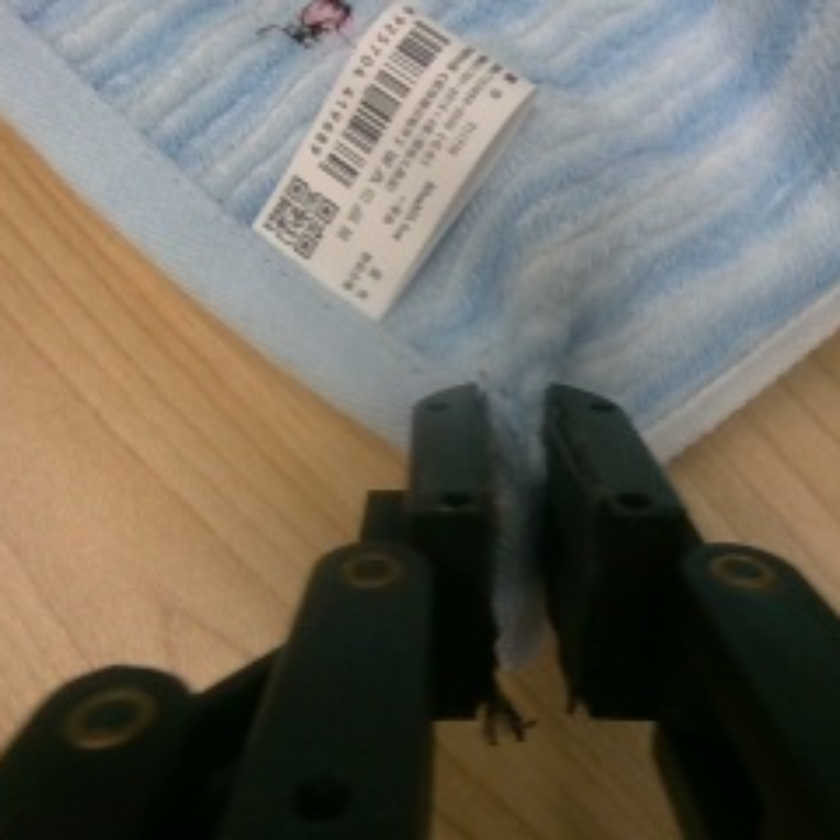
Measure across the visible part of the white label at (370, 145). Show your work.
True size ≈ 2.7 cm
Edge pixels: (320, 112), (462, 207)
Apparent size = √((462 − 320)² + (207 − 112)²) = 171 px
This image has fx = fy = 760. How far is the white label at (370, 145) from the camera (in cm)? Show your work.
Depth = focal length × true size / apparent size = 760 × 2.7 / 171 = 12.0 cm
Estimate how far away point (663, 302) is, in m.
0.109
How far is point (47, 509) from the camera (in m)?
0.109
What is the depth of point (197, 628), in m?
0.106
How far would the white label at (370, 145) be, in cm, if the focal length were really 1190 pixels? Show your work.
Depth = focal length × true size / apparent size = 1190 × 2.7 / 171 = 18.8 cm
